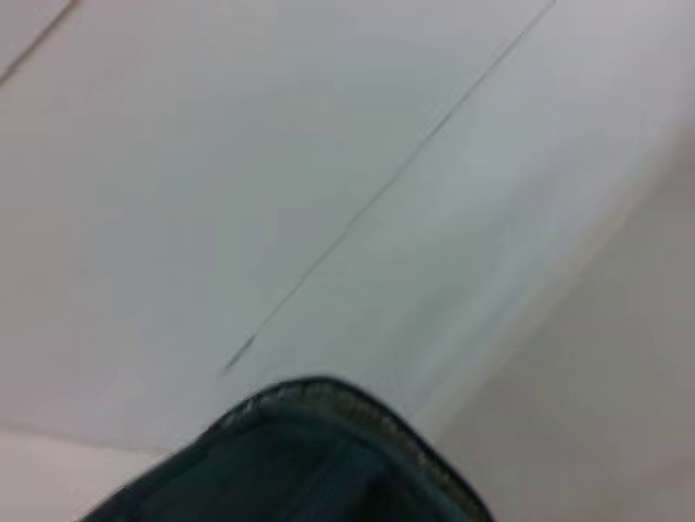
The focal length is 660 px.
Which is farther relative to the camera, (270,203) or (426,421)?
(426,421)

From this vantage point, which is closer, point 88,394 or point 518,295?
point 88,394

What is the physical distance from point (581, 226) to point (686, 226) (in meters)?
0.483

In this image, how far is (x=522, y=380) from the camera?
65.36 inches

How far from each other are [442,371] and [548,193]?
1.351 ft

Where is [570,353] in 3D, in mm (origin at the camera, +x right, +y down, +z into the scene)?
(571, 222, 1652)

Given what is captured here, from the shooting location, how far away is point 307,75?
48.4 cm

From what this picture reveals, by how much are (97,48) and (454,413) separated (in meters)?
1.407

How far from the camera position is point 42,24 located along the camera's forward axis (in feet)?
1.059

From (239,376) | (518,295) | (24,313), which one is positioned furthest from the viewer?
(518,295)

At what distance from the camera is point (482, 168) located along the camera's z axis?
0.814m

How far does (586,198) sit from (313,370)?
697mm

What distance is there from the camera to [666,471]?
155.0 cm

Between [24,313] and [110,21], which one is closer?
[110,21]

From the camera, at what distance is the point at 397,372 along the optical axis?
107.2cm

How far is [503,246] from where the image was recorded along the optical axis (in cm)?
106.0

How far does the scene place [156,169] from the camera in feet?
1.425

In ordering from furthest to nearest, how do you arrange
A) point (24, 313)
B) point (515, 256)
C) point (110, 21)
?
point (515, 256), point (24, 313), point (110, 21)

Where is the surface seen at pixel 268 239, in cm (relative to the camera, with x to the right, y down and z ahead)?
(-6.3, -2.2, 57.8)

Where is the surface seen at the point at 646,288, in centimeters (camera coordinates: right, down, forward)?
(75.7, 6.0, 165.1)

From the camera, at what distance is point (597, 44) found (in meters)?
0.829

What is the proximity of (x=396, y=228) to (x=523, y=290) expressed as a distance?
27.13 inches

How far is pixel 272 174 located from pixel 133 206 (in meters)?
0.123
